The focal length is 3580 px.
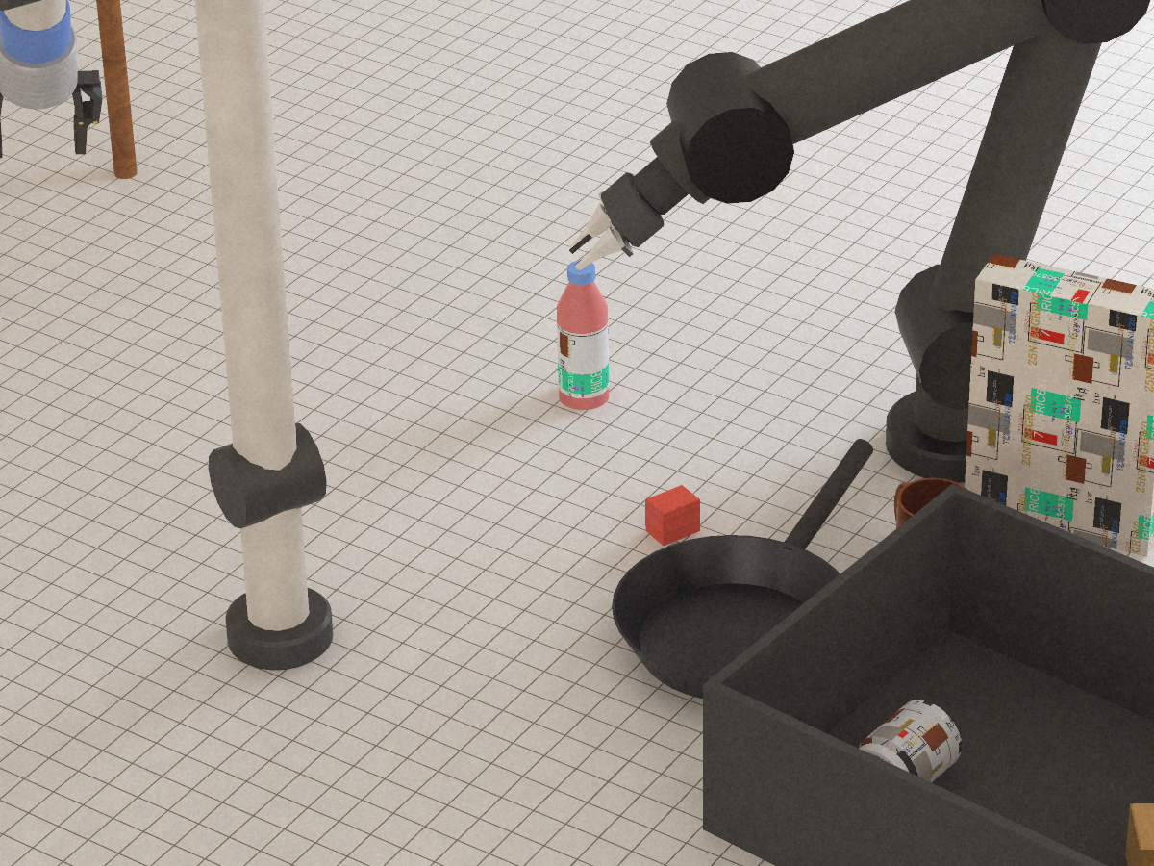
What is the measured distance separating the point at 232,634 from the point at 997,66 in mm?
1492

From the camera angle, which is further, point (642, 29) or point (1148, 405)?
point (642, 29)

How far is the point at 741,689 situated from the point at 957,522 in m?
0.34

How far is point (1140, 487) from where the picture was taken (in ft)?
11.87

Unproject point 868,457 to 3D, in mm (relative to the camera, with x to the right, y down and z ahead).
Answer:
(303, 25, 3711)

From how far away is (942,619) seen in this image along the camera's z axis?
11.611ft

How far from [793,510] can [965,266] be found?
312 mm

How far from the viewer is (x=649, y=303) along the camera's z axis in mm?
4084

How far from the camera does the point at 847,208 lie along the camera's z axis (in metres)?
4.25

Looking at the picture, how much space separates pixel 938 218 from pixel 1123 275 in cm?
24.3

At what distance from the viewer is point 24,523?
3744 millimetres

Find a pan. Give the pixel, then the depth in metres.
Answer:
(724, 591), 3.617 metres

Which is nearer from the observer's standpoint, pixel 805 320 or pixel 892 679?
pixel 892 679

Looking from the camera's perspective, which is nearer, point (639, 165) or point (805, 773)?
point (805, 773)

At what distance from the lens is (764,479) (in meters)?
3.79

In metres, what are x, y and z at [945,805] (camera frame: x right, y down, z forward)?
(0.318, 0.321, 3.087)

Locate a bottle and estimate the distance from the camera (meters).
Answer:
(583, 342), 3.855 meters

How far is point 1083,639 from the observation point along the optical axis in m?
3.44

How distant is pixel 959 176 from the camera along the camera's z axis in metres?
4.31
